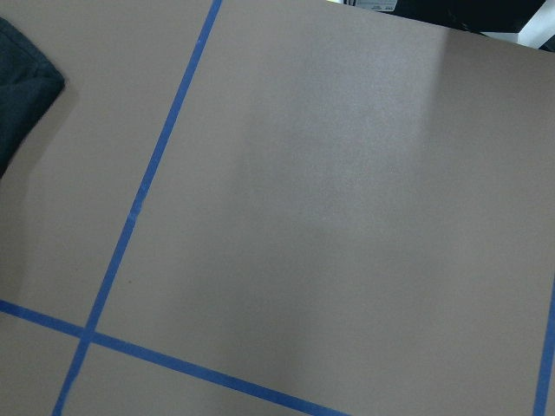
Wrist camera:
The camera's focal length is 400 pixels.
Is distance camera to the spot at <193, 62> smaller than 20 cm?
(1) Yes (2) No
(2)
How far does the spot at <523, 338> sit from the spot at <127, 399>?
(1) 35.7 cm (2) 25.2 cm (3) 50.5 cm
(1)
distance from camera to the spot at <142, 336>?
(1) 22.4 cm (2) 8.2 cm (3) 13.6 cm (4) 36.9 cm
(4)
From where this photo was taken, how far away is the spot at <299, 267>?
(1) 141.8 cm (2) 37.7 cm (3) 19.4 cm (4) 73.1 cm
(2)
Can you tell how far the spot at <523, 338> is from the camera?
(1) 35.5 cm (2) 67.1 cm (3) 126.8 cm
(1)
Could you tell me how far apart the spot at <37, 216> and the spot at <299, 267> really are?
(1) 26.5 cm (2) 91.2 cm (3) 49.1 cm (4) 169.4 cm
(1)
